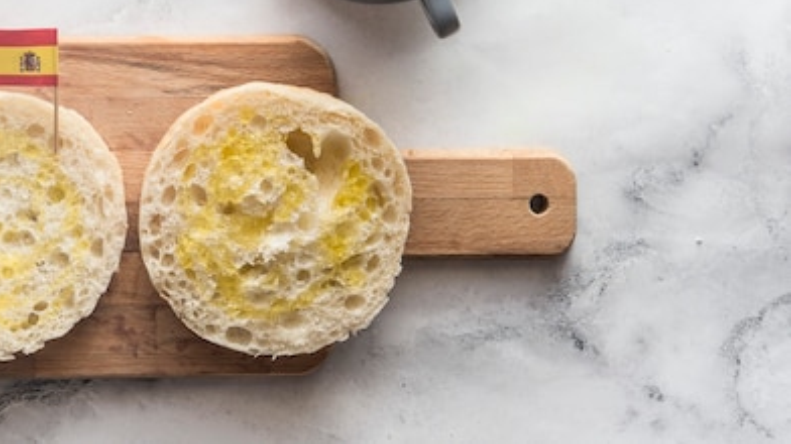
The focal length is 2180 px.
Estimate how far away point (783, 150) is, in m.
0.952
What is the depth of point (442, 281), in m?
0.942
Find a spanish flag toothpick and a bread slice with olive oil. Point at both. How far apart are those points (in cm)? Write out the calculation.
Spanish flag toothpick: pixel (17, 61), depth ≈ 86.9 cm
Bread slice with olive oil: pixel (275, 218), depth ≈ 89.4 cm
Gap in the image plane ≈ 12.3 cm
Depth gap = 89.4 − 86.9 = 2.5 cm
Straight-line distance = √(gap in the image plane² + depth gap²) = √(12.3² + 2.5²) = 12.6 cm
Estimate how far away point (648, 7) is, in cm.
94.8
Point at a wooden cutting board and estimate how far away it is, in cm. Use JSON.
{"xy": [136, 128], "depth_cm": 91.6}
